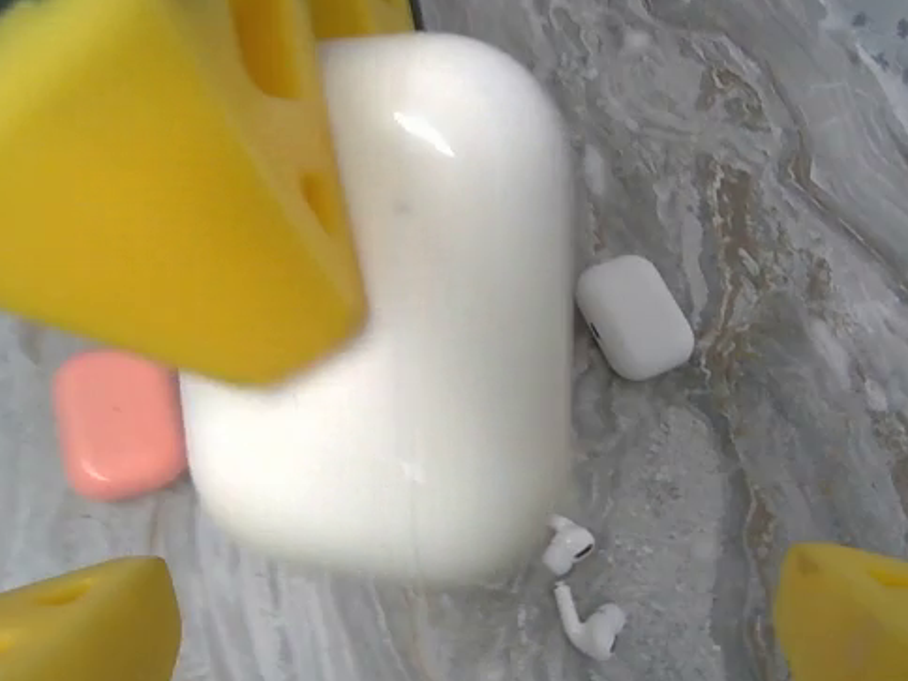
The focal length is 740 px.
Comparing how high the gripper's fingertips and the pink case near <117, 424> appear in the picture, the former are lower.
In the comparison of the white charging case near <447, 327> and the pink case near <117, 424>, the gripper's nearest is the white charging case.
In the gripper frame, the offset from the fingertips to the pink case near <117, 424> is 13.1 cm to the left, 8.3 cm down and 15.3 cm forward.
